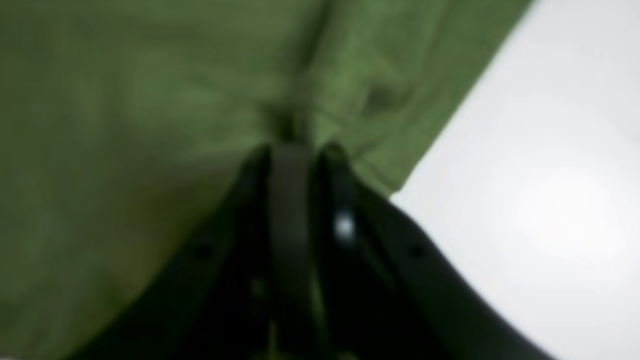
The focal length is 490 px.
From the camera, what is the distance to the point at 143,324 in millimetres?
66

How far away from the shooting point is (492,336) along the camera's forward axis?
64 millimetres

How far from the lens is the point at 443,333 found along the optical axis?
6.4 centimetres

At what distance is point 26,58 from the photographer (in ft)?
0.533

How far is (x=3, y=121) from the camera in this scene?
0.530 feet

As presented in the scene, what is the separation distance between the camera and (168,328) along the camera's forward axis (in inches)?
2.58

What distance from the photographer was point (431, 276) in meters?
0.076
